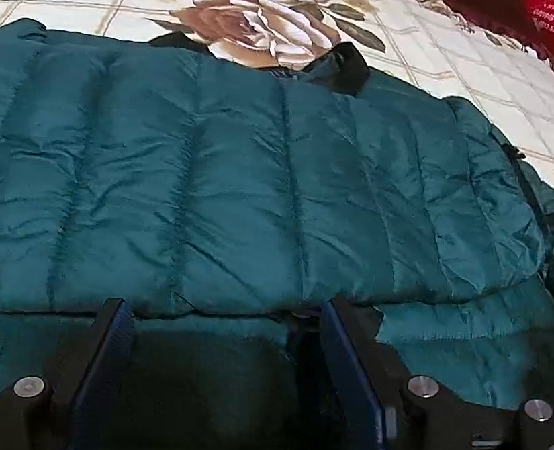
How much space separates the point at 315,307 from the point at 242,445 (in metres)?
0.067

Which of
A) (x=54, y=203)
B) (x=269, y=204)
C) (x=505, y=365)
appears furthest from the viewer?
(x=505, y=365)

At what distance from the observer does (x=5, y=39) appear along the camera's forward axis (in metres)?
0.211

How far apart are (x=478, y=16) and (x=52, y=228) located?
101.6 centimetres

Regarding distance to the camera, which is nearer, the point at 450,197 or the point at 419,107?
the point at 450,197

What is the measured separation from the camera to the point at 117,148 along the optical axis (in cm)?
18.0

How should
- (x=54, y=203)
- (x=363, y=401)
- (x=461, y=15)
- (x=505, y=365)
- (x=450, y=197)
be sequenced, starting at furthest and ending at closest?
(x=461, y=15)
(x=450, y=197)
(x=505, y=365)
(x=54, y=203)
(x=363, y=401)

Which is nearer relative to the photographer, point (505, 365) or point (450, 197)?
point (505, 365)

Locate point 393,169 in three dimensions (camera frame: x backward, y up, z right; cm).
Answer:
(-24.2, 3.3, 7.1)

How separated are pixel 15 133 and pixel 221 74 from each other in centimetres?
12.1

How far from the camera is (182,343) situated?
16.2 cm

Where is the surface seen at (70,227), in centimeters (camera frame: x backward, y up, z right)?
(-15.6, -0.2, -8.5)

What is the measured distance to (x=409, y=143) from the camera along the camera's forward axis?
0.844 ft

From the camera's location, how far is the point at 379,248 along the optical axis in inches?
7.69

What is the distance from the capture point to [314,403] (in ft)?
0.535

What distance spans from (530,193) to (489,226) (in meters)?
0.055

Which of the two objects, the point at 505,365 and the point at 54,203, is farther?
the point at 505,365

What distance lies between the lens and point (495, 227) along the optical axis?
0.248 meters

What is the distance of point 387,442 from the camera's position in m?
0.067

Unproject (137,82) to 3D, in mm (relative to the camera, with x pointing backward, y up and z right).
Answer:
(-203, 76, -74)

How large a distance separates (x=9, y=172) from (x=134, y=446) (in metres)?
0.129

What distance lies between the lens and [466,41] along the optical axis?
1.918 feet

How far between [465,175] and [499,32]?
2.670 feet
